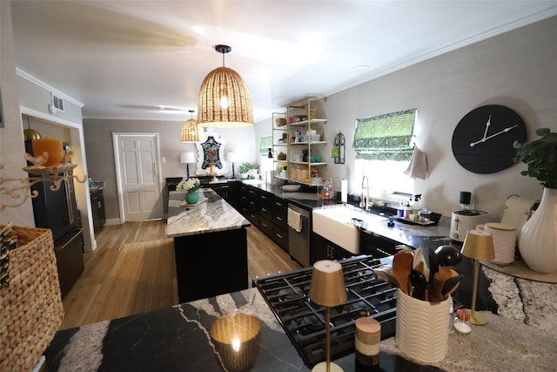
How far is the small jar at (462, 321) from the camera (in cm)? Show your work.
Endpoints: (462, 308), (462, 334)
Physical size ≈ 9.3 cm
Size in pixels = 334 - 308 = 26 px
Focal length ≈ 260 px
Distance from the camera = focal length × physical size / size in pixels = 260 × 9.3 / 26 = 93.0 cm
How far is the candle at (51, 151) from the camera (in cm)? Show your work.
Endpoints: (33, 152), (63, 152)
Physical size ≈ 7.9 cm
Size in pixels = 63 - 33 = 30 px
Distance from the camera = focal length × physical size / size in pixels = 260 × 7.9 / 30 = 68.5 cm
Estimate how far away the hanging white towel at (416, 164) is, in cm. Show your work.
Endpoints: (424, 151), (414, 179)
Physical size ≈ 27.6 cm
Size in pixels = √((424 - 414)² + (179 - 151)²) = 30 px
Distance from the camera = focal length × physical size / size in pixels = 260 × 27.6 / 30 = 239.2 cm
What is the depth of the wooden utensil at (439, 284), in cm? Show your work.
Endpoints: (445, 267), (433, 303)
Physical size ≈ 11.7 cm
Size in pixels = √((445 - 433)² + (303 - 267)²) = 38 px
Distance from the camera = focal length × physical size / size in pixels = 260 × 11.7 / 38 = 80.1 cm
